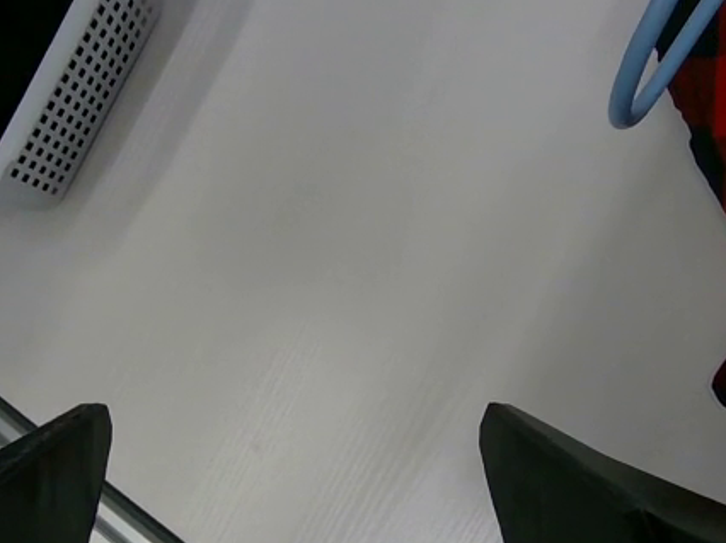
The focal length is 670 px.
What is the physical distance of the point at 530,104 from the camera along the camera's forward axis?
433 millimetres

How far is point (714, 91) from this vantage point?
0.343m

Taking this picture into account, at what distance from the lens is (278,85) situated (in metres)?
0.484

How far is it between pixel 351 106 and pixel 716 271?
0.244 metres

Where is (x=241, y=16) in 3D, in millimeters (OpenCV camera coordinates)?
(-92, -190, 506)

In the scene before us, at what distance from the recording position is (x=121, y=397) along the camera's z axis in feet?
1.515

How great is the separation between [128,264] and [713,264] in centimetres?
37.9

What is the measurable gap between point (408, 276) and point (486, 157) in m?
0.089

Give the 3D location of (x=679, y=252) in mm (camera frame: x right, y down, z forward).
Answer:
(176, -10, 391)

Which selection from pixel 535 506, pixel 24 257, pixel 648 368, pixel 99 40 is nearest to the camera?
pixel 535 506

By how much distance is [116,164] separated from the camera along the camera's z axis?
0.508 meters

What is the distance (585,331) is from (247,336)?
0.212m

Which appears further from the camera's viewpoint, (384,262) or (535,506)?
(384,262)

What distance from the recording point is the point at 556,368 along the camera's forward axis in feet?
1.290

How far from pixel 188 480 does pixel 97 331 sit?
0.134 meters

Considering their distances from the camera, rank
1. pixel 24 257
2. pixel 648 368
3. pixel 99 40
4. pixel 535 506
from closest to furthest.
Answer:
pixel 535 506 < pixel 648 368 < pixel 99 40 < pixel 24 257

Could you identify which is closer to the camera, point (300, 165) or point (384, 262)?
point (384, 262)

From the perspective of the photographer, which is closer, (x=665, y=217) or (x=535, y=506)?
(x=535, y=506)

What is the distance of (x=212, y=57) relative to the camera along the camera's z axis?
1.658 feet

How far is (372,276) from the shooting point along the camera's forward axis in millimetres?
434

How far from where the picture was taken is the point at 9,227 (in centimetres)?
52.3

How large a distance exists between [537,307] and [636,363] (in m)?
0.062

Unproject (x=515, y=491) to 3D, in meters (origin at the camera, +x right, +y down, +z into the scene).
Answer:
(0.029, 0.042, 0.127)
